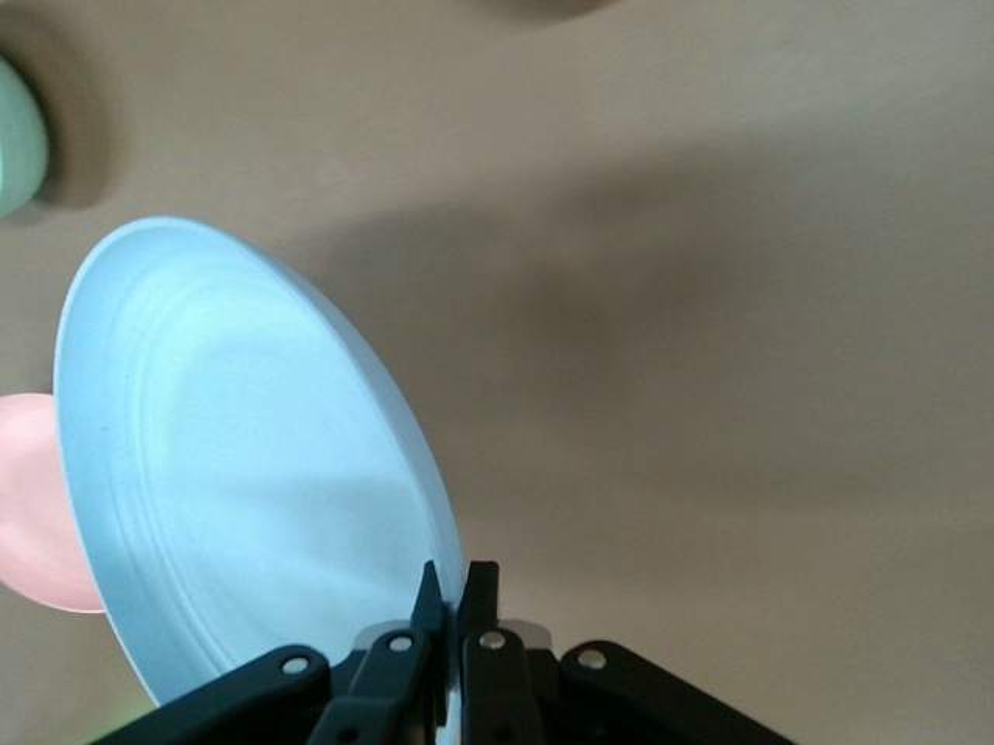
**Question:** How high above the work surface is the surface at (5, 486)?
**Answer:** 6.7 cm

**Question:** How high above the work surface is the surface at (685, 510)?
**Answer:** 0.0 cm

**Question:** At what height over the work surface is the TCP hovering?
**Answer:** 21.8 cm

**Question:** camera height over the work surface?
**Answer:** 33.5 cm

